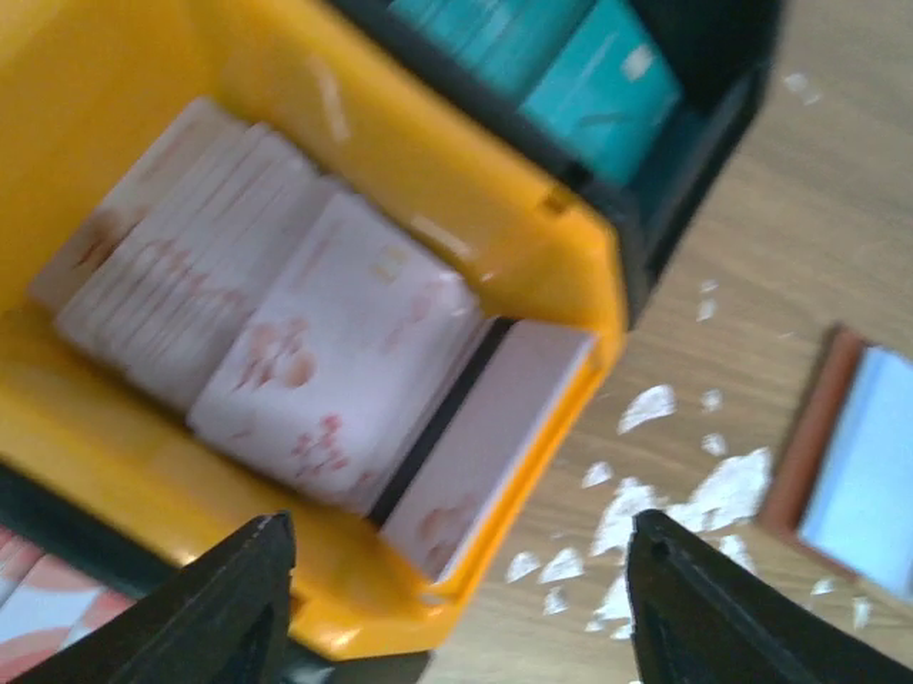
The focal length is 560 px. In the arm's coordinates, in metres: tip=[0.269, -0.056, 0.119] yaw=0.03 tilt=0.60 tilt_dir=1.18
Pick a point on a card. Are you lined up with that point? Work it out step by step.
Card: pixel (471, 466)
Where the gripper would land if lowered vertically: (380, 476)
Gap right in the image ≈ 0.024 m
Gap up in the image ≈ 0.005 m
Image right, in the arm's axes = (cos(yaw), sin(yaw)) = (cos(0.03), sin(0.03)) = (1.000, 0.030)
Image up, in the arm's axes = (-sin(yaw), cos(yaw)) = (-0.030, 1.000)
Move = gap right × image right + gap up × image up = 0.024 × (1.000, 0.030) + 0.005 × (-0.030, 1.000) = (0.024, 0.006) m
Goal = tip + move = (0.269, -0.056) + (0.024, 0.006) = (0.293, -0.050) m
Length of the move = √(0.024² + 0.006²) = 0.025 m
Lined up (within 0.02 m)? 0.025 ≥ 0.02, so no
